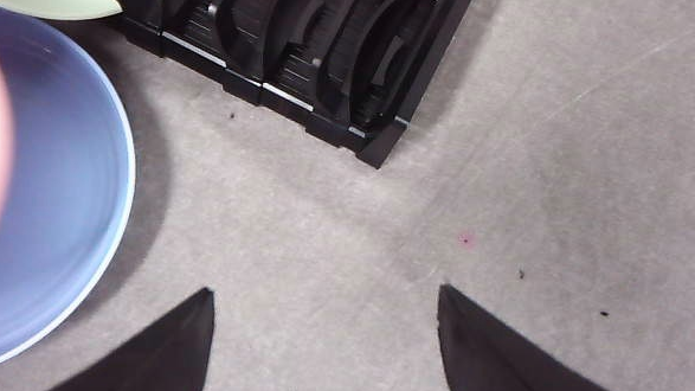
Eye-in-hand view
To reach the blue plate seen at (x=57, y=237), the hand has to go left.
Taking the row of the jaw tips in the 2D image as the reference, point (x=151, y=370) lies below it.
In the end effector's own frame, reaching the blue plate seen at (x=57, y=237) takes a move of 14.6 centimetres to the left, 6.4 centimetres down and 15.5 centimetres forward.
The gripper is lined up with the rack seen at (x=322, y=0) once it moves 0.2 centimetres to the left and 5.4 centimetres up.
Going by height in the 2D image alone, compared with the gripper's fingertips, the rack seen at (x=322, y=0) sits higher.
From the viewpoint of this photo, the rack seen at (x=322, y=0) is 33.0 centimetres away.
